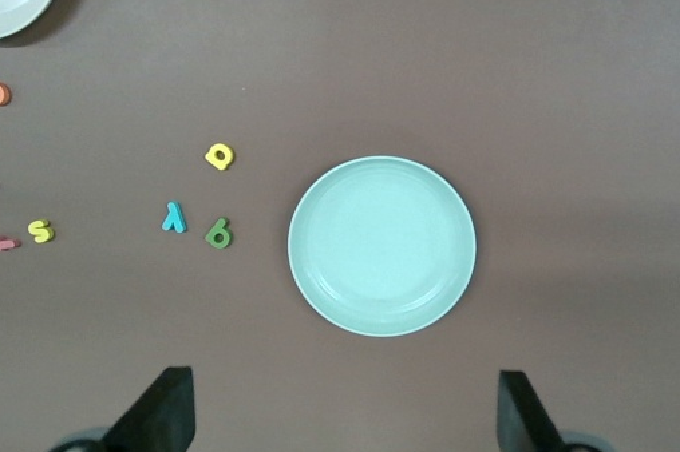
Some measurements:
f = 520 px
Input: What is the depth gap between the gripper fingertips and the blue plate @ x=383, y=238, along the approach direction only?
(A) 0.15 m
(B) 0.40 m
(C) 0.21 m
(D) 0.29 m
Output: B
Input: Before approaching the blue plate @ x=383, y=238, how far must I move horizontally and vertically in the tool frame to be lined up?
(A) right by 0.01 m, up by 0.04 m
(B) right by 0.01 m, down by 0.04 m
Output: B
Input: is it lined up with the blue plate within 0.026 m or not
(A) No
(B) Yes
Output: A
